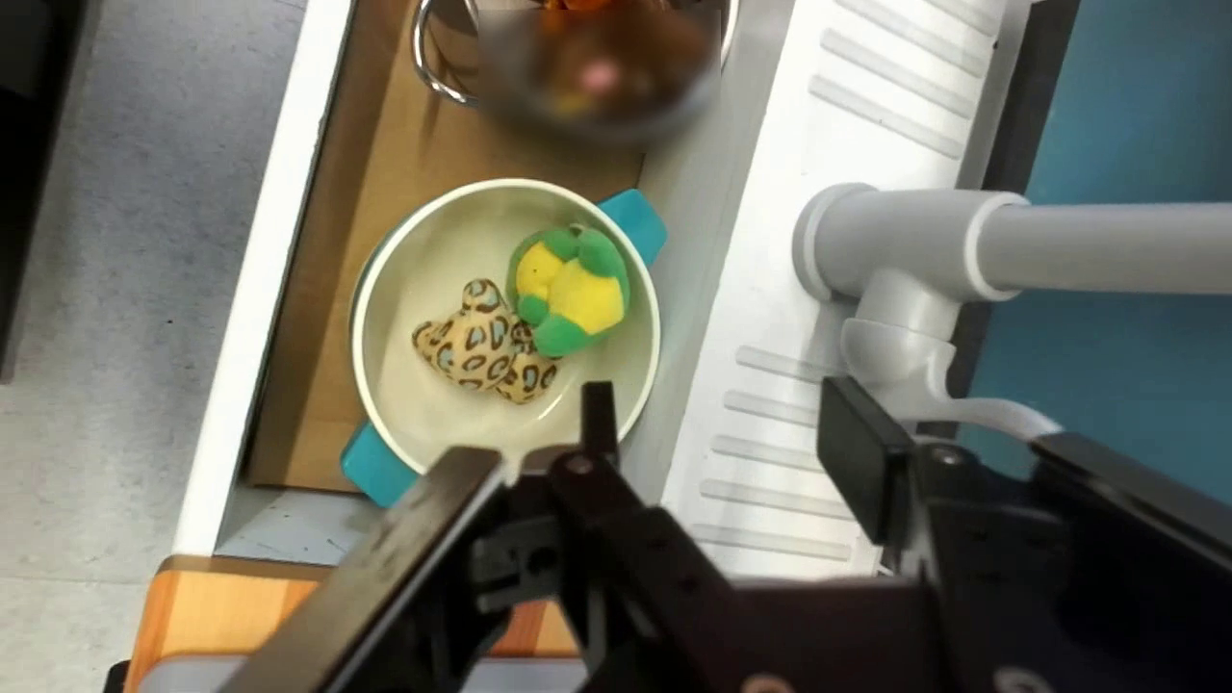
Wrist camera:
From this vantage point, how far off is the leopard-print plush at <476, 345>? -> 29.5 centimetres
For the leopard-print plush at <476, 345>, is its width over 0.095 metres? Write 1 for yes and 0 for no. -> 0
